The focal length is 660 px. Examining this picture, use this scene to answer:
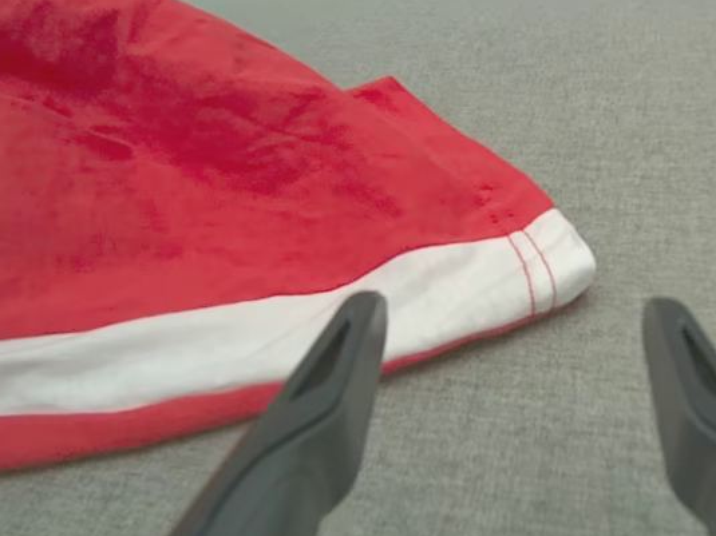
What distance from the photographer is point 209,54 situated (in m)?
0.22

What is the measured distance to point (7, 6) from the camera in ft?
0.74

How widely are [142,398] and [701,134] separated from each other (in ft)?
0.60

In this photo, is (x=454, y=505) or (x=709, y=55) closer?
(x=454, y=505)

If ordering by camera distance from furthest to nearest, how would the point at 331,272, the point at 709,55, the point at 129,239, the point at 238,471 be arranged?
the point at 709,55 > the point at 129,239 > the point at 331,272 > the point at 238,471

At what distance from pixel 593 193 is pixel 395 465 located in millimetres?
103

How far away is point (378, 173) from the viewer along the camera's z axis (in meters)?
0.19

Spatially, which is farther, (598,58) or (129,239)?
(598,58)

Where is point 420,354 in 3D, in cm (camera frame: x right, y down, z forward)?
(1.5, 2.1, 15.8)

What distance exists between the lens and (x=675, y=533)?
11.5cm

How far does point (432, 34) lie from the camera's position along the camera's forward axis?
31.7cm

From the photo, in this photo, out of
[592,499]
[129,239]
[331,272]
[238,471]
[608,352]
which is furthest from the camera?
[129,239]

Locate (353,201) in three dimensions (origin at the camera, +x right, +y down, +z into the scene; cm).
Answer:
(-0.1, -1.9, 19.5)

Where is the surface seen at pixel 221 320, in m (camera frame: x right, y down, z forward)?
(-0.034, 0.013, 0.180)

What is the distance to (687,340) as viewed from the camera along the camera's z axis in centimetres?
8.7

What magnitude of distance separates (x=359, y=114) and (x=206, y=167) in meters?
0.05

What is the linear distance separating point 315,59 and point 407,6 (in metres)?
0.07

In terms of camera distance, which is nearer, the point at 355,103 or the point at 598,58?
the point at 355,103

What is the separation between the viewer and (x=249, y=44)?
0.22m

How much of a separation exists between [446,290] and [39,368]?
102 mm

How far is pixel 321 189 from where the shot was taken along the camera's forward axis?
0.661ft

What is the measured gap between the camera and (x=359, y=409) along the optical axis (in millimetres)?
89

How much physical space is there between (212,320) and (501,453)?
83 mm
